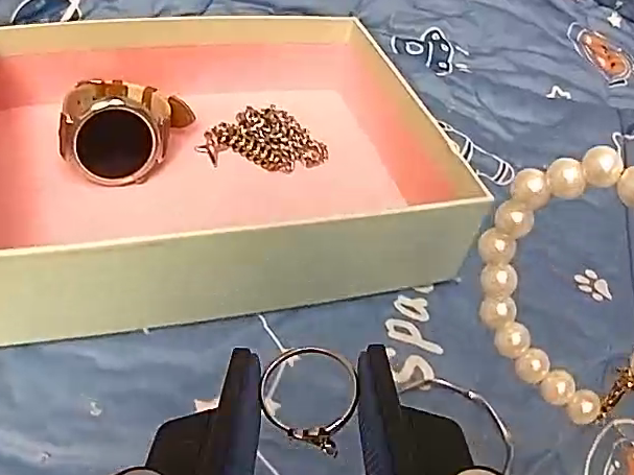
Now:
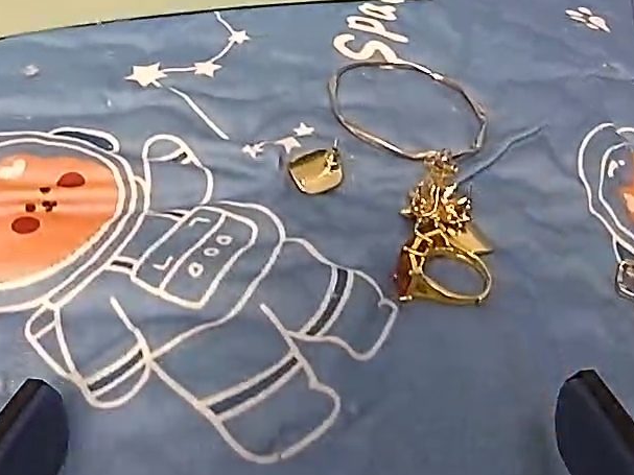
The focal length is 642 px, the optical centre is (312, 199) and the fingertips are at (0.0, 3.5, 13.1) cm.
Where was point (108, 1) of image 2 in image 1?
[152, 310]
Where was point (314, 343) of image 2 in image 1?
out of view
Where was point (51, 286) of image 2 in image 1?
out of view
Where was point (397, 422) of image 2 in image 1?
out of view
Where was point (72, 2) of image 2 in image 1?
[118, 315]
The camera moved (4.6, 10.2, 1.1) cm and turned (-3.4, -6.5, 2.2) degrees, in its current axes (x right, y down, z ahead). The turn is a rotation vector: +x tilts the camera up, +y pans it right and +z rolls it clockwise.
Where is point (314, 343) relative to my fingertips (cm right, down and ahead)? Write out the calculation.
Match in image 1: out of view, so can't triangulate
Depth by eye ≈ 13.6 cm
Right of the camera = (x - centre x) × depth / focal length = (314 - 312) × 13.6 / 642 = 0.0 cm
Down from the camera = (y - centre y) × depth / focal length = (343 - 199) × 13.6 / 642 = 3.1 cm
From the fingertips = (right, down, depth) - fingertips = (0.0, 3.1, 13.6) - (0.0, 3.5, 13.1) = (0.0, -0.4, 0.5) cm
Would the fingertips close on that exact spot? maybe
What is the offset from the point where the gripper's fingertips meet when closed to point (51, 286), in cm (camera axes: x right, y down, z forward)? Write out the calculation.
Match in image 1: out of view, so can't triangulate
Depth by eye ≈ 13.7 cm
Right of the camera ≈ -6.0 cm
Down from the camera ≈ 2.0 cm
From the fingertips = (right, down, depth) - fingertips = (-6.0, 2.0, 13.7) - (0.0, 3.5, 13.1) = (-6.0, -1.5, 0.6) cm
Would the fingertips close on that exact spot? no
